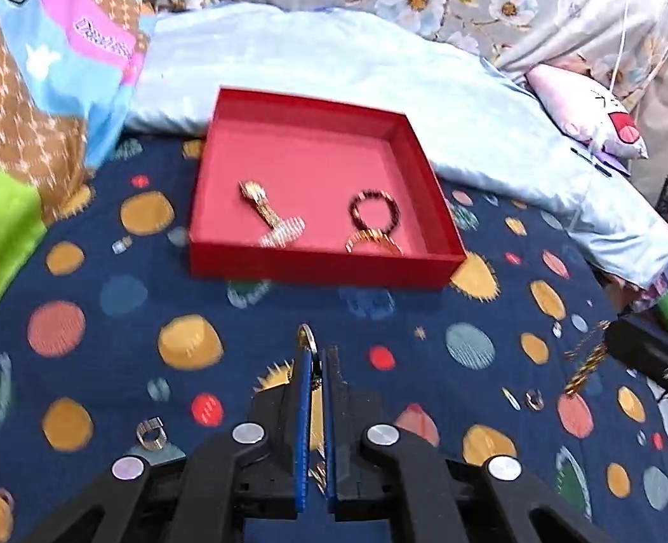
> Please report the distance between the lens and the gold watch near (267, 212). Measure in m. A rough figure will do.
About 0.37m
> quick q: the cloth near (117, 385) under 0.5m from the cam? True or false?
True
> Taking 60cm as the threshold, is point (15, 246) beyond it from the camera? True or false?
False
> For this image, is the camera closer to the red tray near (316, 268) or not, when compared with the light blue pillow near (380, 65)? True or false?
True
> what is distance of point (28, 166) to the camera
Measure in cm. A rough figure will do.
About 28cm
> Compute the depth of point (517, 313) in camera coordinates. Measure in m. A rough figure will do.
About 0.38m
